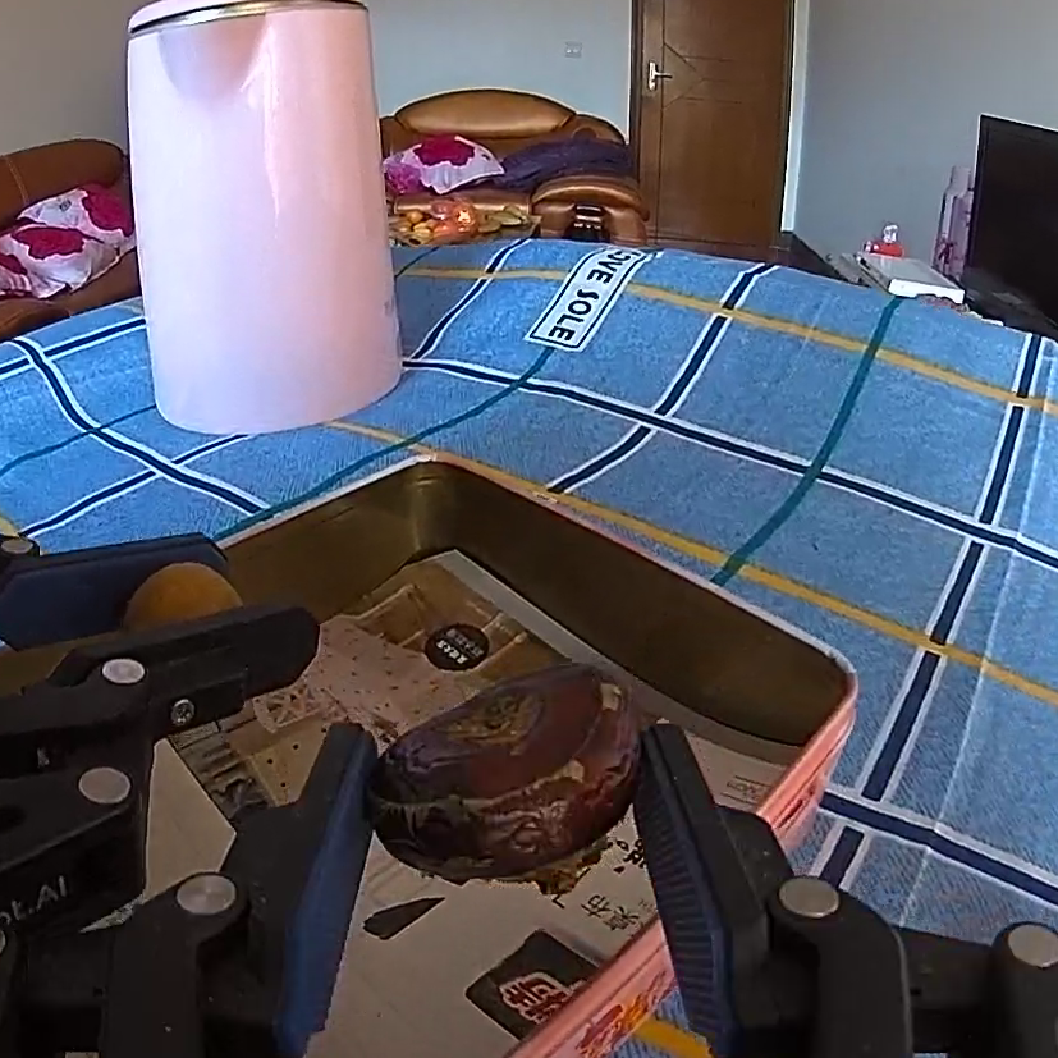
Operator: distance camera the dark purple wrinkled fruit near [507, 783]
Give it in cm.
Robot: Depth: 9.8 centimetres.
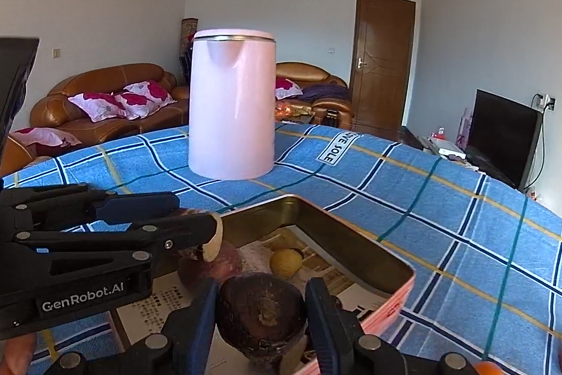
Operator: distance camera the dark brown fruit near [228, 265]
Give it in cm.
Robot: Depth: 20.5 centimetres.
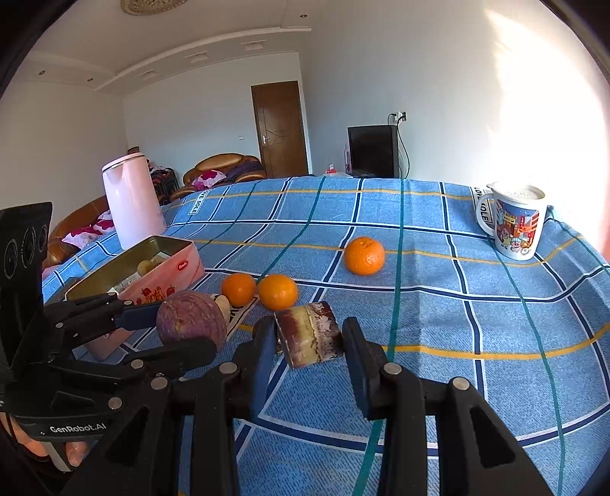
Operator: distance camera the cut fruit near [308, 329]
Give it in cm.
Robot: Depth: 11.0 centimetres.
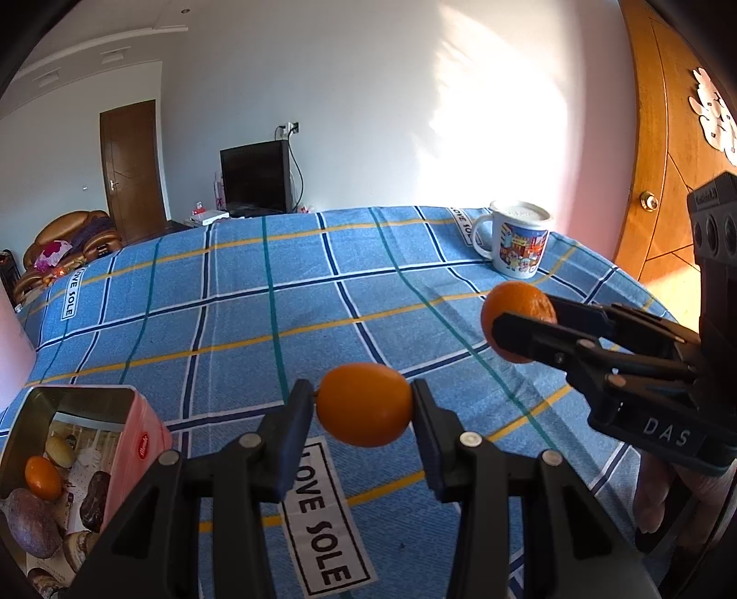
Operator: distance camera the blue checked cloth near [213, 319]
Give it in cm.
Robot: Depth: 26.3 centimetres.
